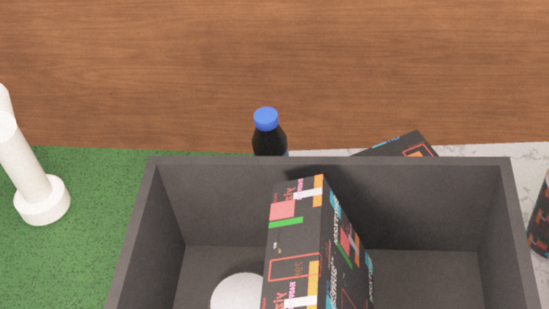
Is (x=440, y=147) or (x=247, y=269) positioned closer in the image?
(x=247, y=269)

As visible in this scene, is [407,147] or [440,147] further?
[440,147]

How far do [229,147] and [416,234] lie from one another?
2.552 feet

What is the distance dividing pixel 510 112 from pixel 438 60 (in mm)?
207

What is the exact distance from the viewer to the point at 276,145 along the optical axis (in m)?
0.80

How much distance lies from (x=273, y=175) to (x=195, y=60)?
64.6cm

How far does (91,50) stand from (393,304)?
34.17 inches

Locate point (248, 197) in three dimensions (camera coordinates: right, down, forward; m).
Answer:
(-0.031, 0.051, 0.744)

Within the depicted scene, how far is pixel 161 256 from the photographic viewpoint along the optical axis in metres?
0.73

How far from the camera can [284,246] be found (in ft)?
2.00

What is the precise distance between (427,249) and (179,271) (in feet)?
1.04

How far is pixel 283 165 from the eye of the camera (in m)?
0.70

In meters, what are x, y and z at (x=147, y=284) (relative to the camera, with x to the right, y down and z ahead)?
(-0.138, 0.142, 0.684)

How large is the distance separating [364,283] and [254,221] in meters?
0.16

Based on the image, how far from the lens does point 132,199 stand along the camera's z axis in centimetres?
90.5

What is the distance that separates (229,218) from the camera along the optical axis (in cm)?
78.1

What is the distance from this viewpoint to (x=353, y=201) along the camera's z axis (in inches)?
28.85

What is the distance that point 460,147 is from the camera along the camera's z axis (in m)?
0.91

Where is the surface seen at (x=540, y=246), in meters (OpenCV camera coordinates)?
(0.323, 0.113, 0.764)

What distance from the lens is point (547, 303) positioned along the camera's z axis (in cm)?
73.6
